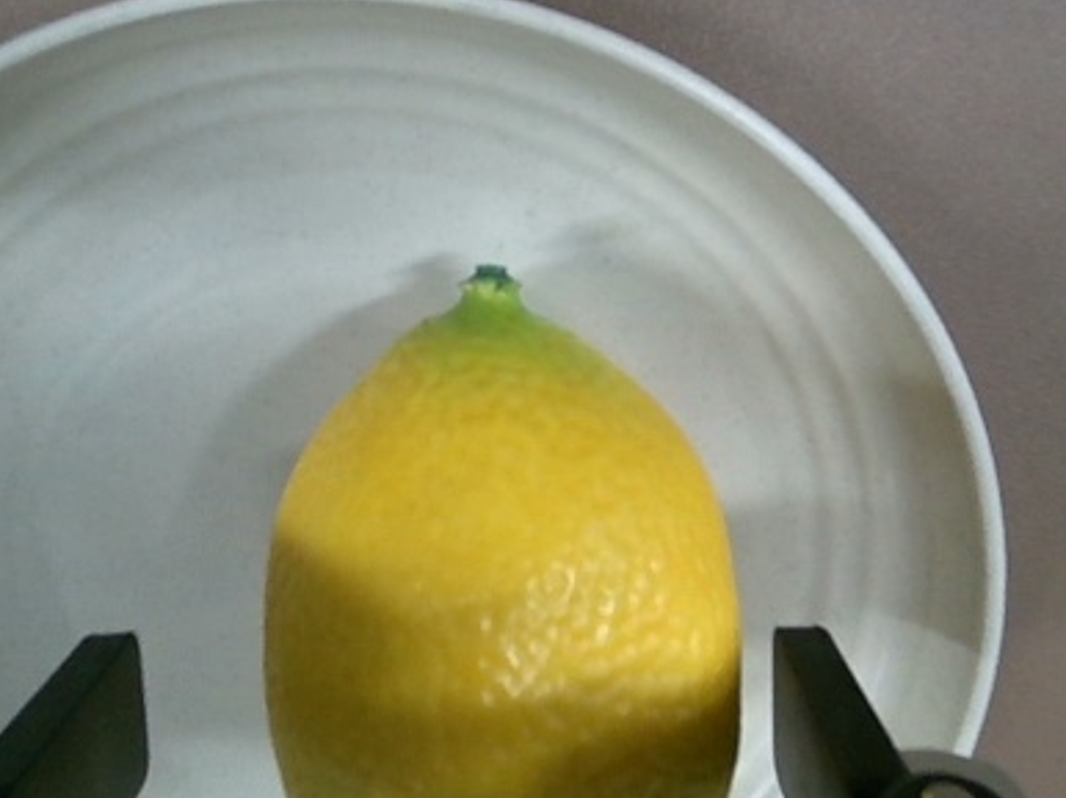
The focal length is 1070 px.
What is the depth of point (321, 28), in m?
0.144
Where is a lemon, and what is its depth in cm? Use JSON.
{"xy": [504, 614], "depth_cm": 11.9}
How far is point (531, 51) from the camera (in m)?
0.144
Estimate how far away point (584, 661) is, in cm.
11.9
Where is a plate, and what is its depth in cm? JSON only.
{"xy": [56, 307], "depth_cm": 16.4}
